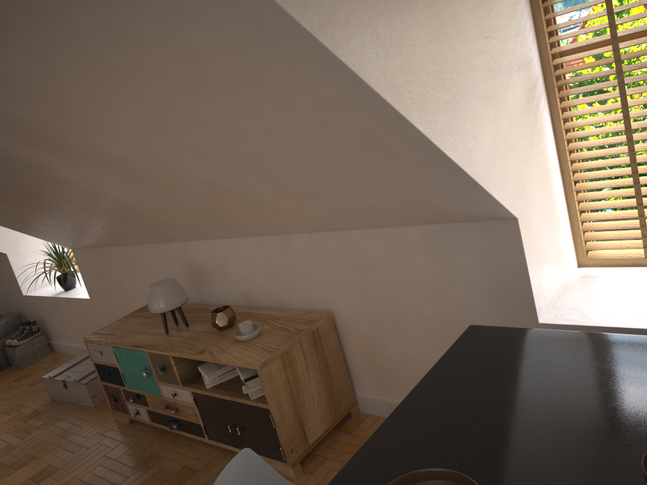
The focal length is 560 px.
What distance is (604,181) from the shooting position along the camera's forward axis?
2549mm

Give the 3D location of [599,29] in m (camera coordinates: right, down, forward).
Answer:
(1.14, -0.79, 2.32)

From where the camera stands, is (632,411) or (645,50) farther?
(645,50)

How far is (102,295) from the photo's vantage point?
471cm

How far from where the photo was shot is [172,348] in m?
3.14

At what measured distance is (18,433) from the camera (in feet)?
13.5

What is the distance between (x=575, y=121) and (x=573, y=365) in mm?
1459

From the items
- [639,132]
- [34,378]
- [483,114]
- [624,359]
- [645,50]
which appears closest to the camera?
[624,359]

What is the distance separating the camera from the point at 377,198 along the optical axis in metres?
2.32

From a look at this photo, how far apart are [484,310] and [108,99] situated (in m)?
1.75

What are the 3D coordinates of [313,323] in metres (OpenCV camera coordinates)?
(-0.05, 0.55, 2.95)

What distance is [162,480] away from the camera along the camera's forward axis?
3.05 metres

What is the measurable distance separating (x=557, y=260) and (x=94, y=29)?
2102 millimetres

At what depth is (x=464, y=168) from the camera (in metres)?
1.92

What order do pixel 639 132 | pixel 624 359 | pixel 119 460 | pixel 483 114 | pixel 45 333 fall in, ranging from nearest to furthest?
pixel 624 359
pixel 483 114
pixel 639 132
pixel 119 460
pixel 45 333

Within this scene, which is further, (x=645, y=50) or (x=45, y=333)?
(x=45, y=333)

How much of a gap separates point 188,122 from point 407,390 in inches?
71.1

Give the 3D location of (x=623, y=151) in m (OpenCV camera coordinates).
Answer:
(1.30, -0.29, 2.43)

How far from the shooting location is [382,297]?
9.23ft

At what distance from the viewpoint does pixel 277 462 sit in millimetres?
2805

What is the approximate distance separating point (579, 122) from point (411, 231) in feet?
2.95

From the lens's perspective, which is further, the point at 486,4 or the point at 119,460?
the point at 119,460

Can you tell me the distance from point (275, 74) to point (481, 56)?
3.01ft
